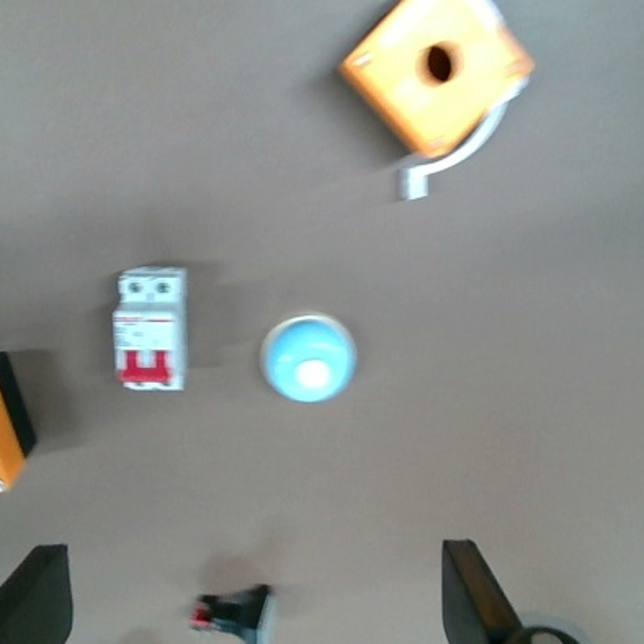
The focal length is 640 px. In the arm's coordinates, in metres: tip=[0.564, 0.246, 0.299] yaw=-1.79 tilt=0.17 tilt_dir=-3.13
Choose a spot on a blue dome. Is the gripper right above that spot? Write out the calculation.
Blue dome: at (311, 353)
Where the gripper would land: (261, 291)
Offset right in the picture ≈ 0.033 m
Offset up in the picture ≈ -0.036 m
Picture right, in the arm's axes = (cos(yaw), sin(yaw)) = (cos(-1.79), sin(-1.79)) = (-0.217, -0.976)
Picture up, in the arm's axes = (-sin(yaw), cos(yaw)) = (0.976, -0.217)
Move = offset right * picture right + offset up * picture up = 0.033 * (-0.217, -0.976) + (-0.036) * (0.976, -0.217) = (-0.042, -0.024) m
Target = tip + move = (0.564, 0.246) + (-0.042, -0.024) = (0.522, 0.222) m
Distance to move = sqrt((-0.042)^2 + (-0.024)^2) = 0.048 m
Lined up (within 0.02 m)? 0.048 >= 0.02, so no
